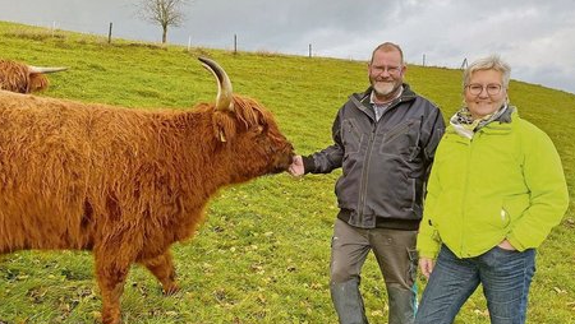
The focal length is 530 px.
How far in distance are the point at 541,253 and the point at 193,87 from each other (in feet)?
53.3

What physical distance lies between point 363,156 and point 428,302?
1.52 metres

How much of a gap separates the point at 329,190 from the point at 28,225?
10.4m

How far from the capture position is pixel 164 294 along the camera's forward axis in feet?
20.2

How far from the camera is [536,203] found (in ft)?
12.1

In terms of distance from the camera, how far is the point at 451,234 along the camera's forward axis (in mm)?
4010

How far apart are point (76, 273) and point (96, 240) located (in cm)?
161

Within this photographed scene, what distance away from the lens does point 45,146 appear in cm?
464

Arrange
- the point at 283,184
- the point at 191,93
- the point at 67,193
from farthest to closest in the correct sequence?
the point at 191,93
the point at 283,184
the point at 67,193

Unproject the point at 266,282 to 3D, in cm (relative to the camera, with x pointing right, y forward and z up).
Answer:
(-29, 724, -165)

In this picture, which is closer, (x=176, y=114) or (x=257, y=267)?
(x=176, y=114)

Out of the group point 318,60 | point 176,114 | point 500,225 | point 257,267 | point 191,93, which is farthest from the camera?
point 318,60

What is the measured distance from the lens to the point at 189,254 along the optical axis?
784cm

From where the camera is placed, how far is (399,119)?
5008 mm

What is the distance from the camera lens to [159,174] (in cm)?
516

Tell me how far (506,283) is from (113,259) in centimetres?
342

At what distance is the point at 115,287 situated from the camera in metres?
5.03

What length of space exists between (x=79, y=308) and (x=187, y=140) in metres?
1.97

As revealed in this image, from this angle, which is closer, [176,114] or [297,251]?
[176,114]

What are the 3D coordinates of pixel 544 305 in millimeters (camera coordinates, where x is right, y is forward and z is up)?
(4430, 9041, -2473)

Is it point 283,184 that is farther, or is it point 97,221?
point 283,184

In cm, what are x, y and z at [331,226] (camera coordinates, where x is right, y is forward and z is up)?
(96, 1151, -140)

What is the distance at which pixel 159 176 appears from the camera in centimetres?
516
